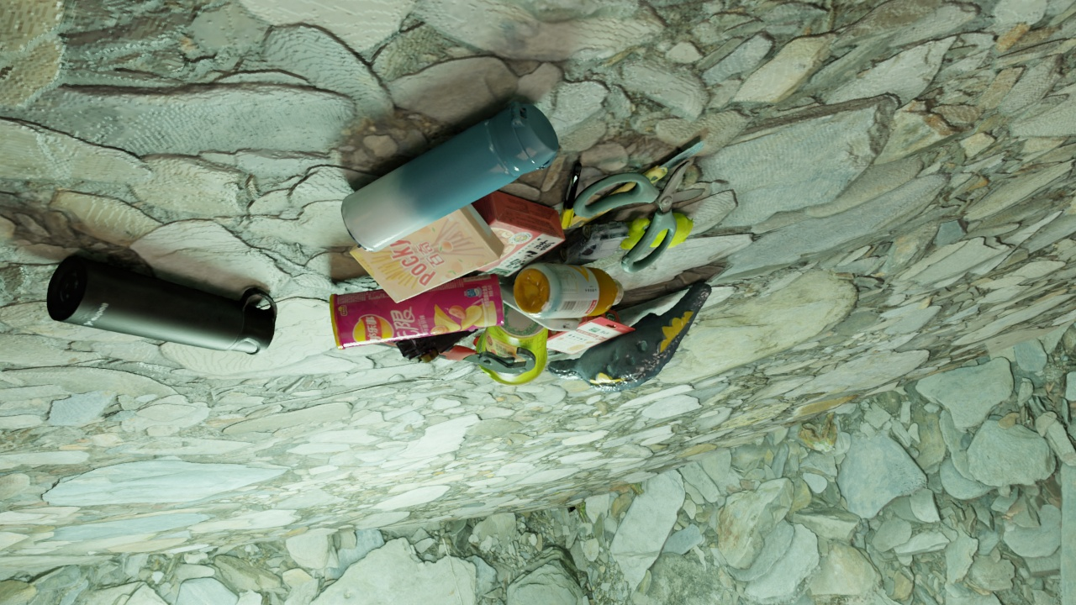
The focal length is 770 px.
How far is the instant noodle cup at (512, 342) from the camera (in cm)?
113.4
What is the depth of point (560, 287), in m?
0.952
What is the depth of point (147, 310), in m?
0.830
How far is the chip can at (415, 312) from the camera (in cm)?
97.2
